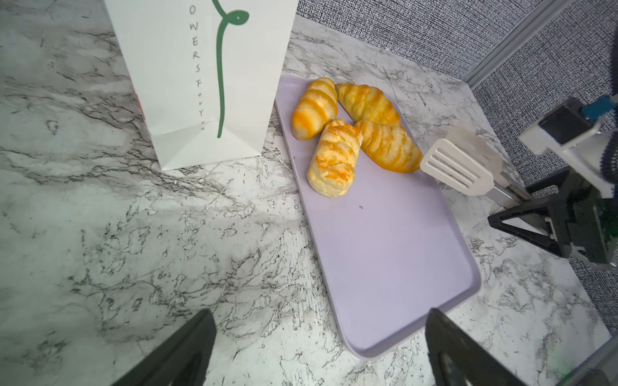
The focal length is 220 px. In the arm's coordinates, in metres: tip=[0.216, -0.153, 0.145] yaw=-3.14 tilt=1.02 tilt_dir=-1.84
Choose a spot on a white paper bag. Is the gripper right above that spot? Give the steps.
White paper bag: at (200, 84)
Where the gripper would land: (256, 322)
Offset right in the image: about -0.082 m
Offset up in the image: about 0.154 m
Image right, in the arm's axes = (cos(yaw), sin(yaw)) = (cos(-3.14), sin(-3.14)) = (-1.000, -0.002)
Image up, in the arm's axes = (-sin(yaw), cos(yaw)) = (0.002, -1.000)
Move = offset right * image right + offset up * image up = -0.082 * (-1.000, -0.002) + 0.154 * (0.002, -1.000) = (0.082, -0.154) m
Goal = tip + move = (0.216, -0.153) + (0.082, -0.154) = (0.298, -0.307) m
Distance to move = sqrt(0.082^2 + (-0.154)^2) = 0.174 m
Lined up (within 0.02 m)? 0.174 >= 0.02, so no
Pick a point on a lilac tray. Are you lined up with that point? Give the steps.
Lilac tray: at (401, 250)
Where the gripper would land: (256, 322)
Offset right in the image: about 0.191 m
Offset up in the image: about 0.084 m
Image right, in the arm's axes = (cos(yaw), sin(yaw)) = (cos(-3.14), sin(-3.14)) = (-1.000, -0.002)
Image up, in the arm's axes = (-sin(yaw), cos(yaw)) = (0.002, -1.000)
Move = offset right * image right + offset up * image up = 0.191 * (-1.000, -0.002) + 0.084 * (0.002, -1.000) = (-0.191, -0.084) m
Goal = tip + move = (0.216, -0.153) + (-0.191, -0.084) = (0.025, -0.237) m
Distance to move = sqrt((-0.191)^2 + (-0.084)^2) = 0.209 m
Lined up (within 0.02 m)? 0.209 >= 0.02, so no
